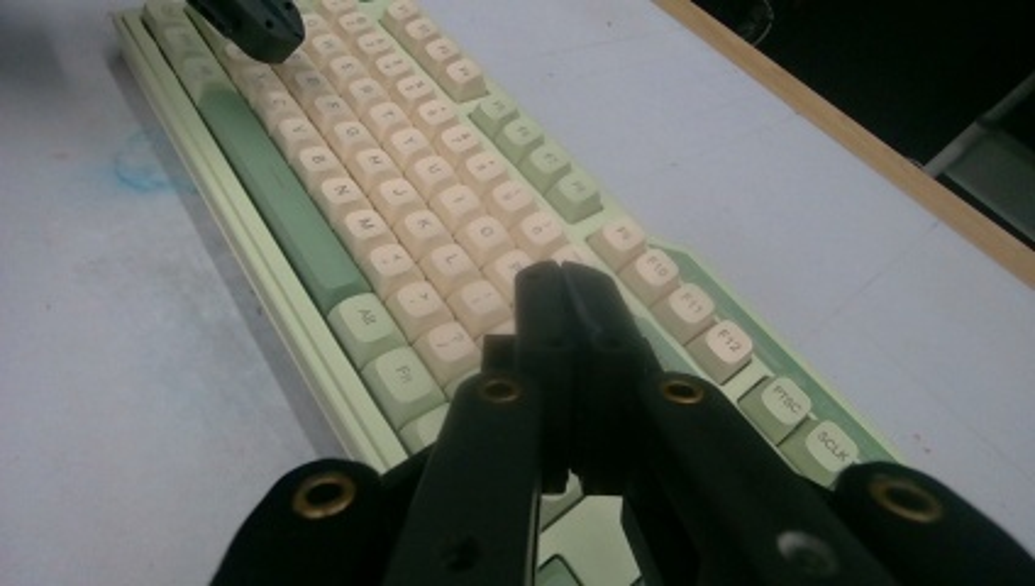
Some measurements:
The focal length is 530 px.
Question: Scanning sideways across the image, starting from which edge, right or left, would the spacebar at pixel <318, 257> turn up later?
1: left 2: right
Answer: 2: right

Question: Is the spacebar at pixel <318, 257> closer to the left or right edge of the photo?
1: left 2: right
Answer: 1: left

